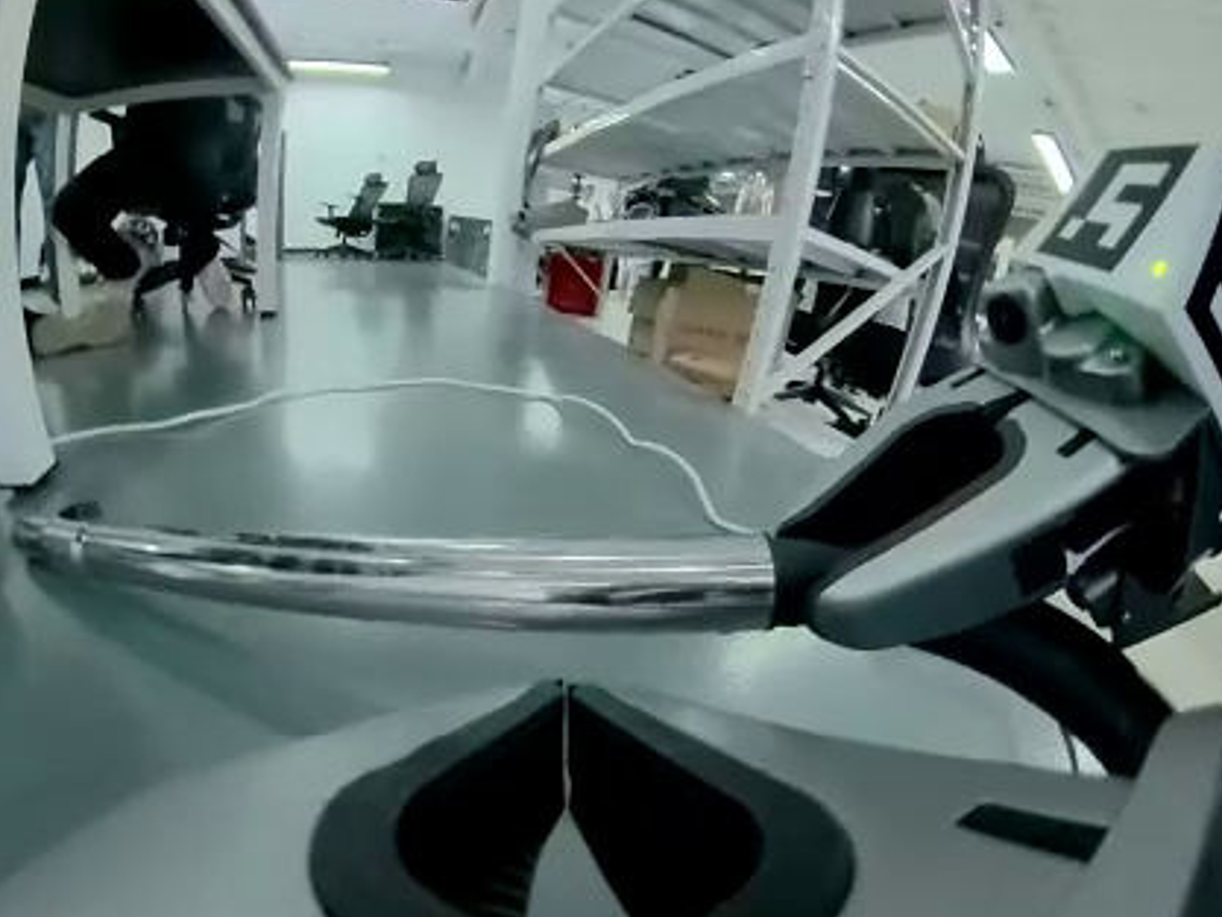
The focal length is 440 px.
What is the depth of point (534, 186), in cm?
214.2
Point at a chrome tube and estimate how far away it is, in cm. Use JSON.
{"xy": [701, 584], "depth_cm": 13.8}
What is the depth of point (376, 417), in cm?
58.2
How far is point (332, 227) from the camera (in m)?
4.386
